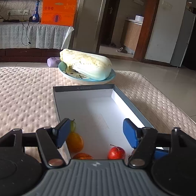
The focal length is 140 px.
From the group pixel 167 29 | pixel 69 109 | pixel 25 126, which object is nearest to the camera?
pixel 25 126

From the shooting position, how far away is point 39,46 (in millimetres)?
1520

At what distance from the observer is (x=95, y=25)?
6.359ft

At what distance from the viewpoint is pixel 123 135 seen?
28.9 centimetres

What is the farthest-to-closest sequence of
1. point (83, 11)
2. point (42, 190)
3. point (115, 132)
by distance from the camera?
point (83, 11) → point (115, 132) → point (42, 190)

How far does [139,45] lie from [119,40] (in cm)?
102.6

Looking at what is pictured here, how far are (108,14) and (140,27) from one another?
0.920m

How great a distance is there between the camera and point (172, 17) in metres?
2.183

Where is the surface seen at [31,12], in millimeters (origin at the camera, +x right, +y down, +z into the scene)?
(-954, -1220, 1544)

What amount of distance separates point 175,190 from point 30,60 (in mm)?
1844

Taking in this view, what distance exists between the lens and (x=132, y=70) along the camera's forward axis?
2.188 meters

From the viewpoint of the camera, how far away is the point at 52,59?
1.570 meters

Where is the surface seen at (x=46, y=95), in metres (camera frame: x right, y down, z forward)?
(-0.139, -0.005, 0.357)

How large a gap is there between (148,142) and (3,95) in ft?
1.226

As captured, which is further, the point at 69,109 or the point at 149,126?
the point at 69,109

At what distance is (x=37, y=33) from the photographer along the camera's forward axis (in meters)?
1.417

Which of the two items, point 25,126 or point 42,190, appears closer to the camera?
point 42,190

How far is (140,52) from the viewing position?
257.8 cm

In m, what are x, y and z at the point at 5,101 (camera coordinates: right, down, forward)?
(-0.234, 0.014, 0.296)

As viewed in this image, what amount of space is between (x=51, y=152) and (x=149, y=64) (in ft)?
9.728

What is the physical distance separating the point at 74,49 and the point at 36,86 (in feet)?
6.056

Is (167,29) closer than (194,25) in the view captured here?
Yes

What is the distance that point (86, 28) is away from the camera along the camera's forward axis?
1.932 metres
